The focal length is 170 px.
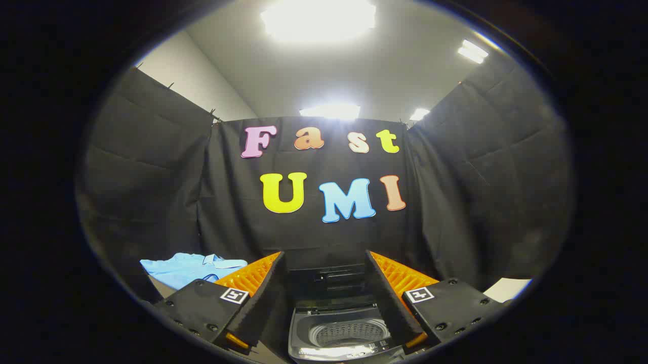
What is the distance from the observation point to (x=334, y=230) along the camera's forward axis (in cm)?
100.8

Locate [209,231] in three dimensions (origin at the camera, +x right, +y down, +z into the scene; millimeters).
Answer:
(-768, 317, 833)

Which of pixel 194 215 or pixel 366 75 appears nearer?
pixel 194 215

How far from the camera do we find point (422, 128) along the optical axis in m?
1.206

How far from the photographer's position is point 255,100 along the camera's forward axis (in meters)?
2.241

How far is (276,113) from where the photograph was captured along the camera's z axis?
2758 millimetres

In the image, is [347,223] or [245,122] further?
[245,122]

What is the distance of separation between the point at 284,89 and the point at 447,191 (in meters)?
2.641

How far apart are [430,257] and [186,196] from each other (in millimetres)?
1611

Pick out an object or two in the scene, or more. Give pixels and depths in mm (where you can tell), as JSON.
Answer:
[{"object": "top-loading washing machine", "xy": [334, 333]}, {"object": "light blue shirt", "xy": [190, 269]}, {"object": "tabletop", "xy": [160, 287]}, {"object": "plain white ceiling", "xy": [364, 75], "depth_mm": 1857}]

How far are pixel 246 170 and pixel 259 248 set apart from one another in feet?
2.021

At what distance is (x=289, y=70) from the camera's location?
5.467 feet

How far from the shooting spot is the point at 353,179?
44.76 inches

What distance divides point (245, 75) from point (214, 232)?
233.1 centimetres

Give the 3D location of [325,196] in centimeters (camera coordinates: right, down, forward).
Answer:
(-1.8, 5.5, 106.9)

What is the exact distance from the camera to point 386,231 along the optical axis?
1047 millimetres

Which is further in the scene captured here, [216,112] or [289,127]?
[216,112]

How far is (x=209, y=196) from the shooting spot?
2.940 feet
